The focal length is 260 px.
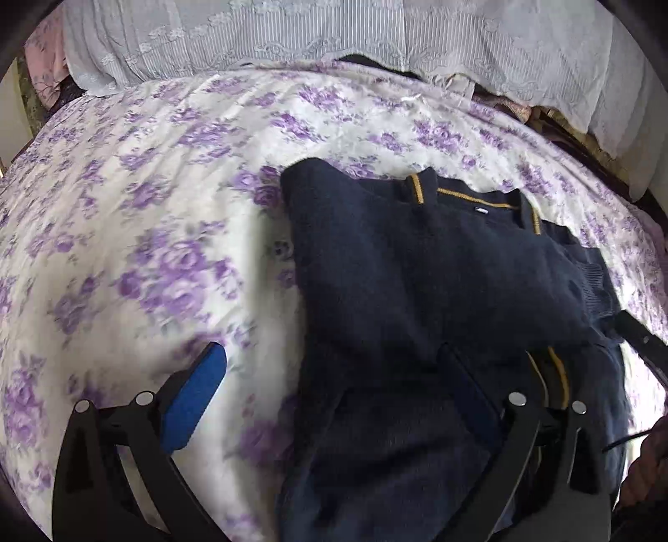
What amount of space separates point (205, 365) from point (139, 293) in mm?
66

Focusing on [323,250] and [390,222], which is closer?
[323,250]

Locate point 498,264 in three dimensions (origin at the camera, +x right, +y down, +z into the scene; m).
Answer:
(0.115, -0.007, 0.149)

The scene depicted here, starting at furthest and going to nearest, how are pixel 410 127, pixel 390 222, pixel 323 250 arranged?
pixel 410 127
pixel 390 222
pixel 323 250

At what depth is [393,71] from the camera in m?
0.39

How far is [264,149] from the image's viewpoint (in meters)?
0.20

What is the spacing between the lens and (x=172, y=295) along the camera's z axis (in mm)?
118

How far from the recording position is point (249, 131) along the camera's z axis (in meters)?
0.21

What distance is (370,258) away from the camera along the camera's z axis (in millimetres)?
143

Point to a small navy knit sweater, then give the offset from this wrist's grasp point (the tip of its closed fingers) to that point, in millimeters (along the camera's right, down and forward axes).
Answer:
(400, 267), offset (41, -39, 17)

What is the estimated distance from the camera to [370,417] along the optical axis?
9.7 centimetres

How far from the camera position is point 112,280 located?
11.4 cm

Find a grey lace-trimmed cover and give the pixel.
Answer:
(292,37)

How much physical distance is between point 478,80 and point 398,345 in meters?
0.56

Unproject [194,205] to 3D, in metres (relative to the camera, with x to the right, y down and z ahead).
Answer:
(-0.092, -0.047, 0.152)

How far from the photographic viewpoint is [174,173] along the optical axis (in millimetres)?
172

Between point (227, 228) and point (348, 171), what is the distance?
0.12 meters

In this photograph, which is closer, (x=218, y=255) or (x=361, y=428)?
(x=361, y=428)

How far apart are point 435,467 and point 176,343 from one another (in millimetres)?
137
